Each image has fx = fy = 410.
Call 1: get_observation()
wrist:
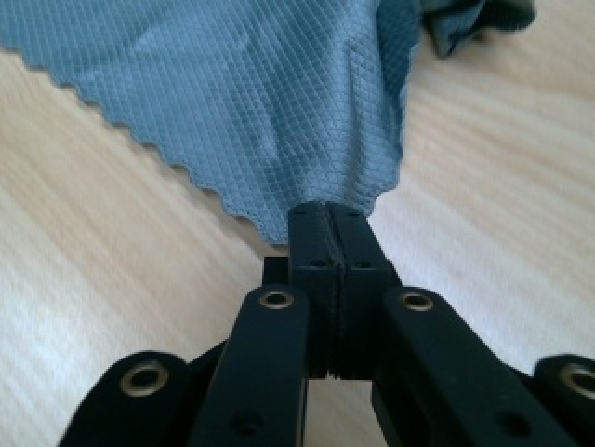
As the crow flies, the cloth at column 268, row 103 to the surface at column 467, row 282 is 8.1 centimeters.
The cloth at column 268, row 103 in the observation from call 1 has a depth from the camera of 12.7 centimeters.
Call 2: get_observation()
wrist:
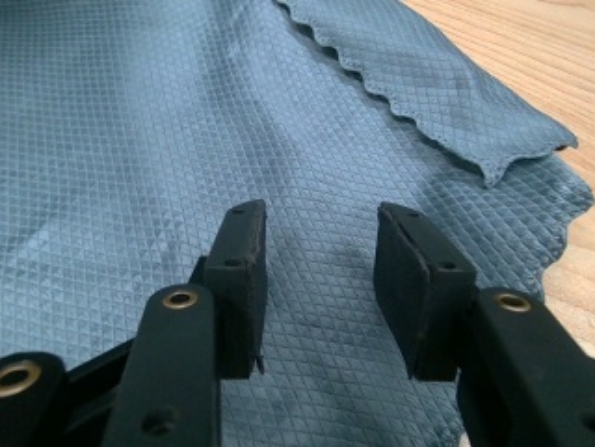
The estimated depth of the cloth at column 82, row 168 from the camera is 11.4 centimeters.
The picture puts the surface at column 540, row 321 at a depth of 6.3 centimeters.
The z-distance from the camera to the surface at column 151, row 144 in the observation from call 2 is 12.0 centimeters.
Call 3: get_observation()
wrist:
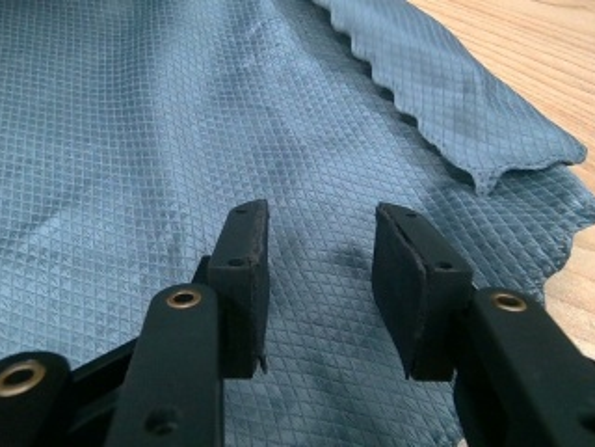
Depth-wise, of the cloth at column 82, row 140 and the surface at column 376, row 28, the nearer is the cloth at column 82, row 140.
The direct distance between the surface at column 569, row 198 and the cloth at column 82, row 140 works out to 13.8 centimeters.
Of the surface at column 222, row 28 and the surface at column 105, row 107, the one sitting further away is the surface at column 222, row 28.
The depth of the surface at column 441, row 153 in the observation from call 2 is 12.0 centimeters.
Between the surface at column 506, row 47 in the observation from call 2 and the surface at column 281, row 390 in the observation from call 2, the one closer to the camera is the surface at column 281, row 390 in the observation from call 2.
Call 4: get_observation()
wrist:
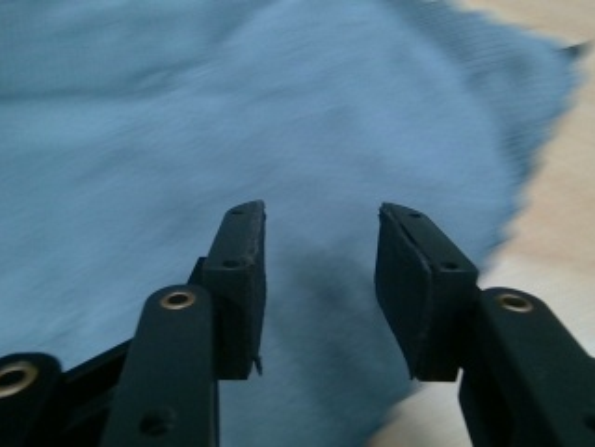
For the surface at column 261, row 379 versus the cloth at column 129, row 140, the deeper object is the cloth at column 129, row 140.
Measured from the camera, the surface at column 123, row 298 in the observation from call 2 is 9.4 centimeters away.
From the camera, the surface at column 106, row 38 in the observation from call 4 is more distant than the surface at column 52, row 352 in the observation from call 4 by 6.6 centimeters.
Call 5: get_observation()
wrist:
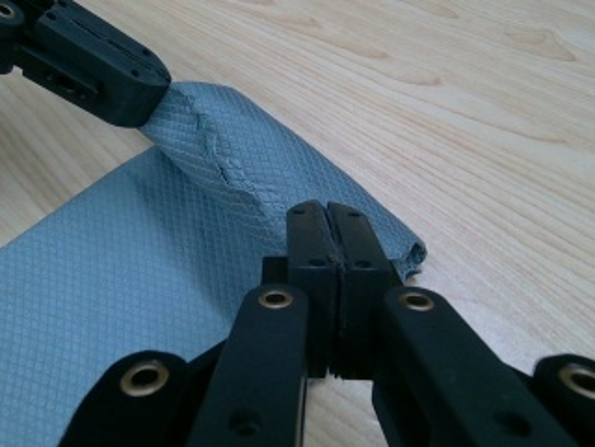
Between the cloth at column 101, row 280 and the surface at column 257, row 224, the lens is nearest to the surface at column 257, row 224.
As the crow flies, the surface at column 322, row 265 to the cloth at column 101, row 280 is 11.5 centimeters.
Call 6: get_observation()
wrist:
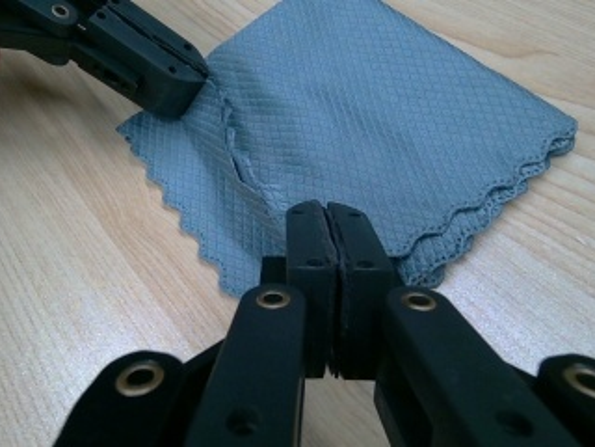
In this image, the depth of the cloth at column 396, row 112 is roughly 13.8 centimeters.
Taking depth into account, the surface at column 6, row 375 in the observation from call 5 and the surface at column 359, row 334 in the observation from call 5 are 13.0 centimeters apart.
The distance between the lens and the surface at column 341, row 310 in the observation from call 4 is 11.6 centimeters.
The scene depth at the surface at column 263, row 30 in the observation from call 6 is 17.0 centimeters.
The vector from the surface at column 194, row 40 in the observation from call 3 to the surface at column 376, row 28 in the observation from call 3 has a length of 6.8 centimeters.
